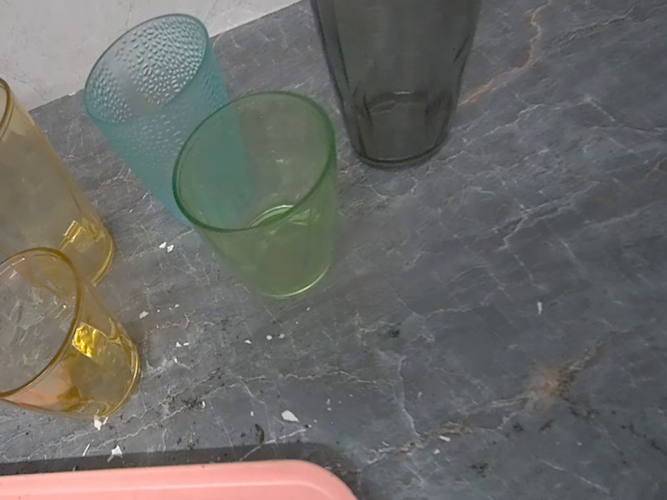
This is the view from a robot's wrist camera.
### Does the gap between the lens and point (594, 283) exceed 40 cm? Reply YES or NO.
NO.

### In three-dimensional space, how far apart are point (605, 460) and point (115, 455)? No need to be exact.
About 24 cm apart.

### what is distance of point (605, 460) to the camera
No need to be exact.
Its depth is about 25 cm.

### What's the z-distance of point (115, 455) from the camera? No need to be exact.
The camera is 26 cm from point (115, 455).

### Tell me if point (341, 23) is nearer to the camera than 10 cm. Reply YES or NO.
NO.

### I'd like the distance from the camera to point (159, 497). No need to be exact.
Roughly 25 cm from the viewpoint.

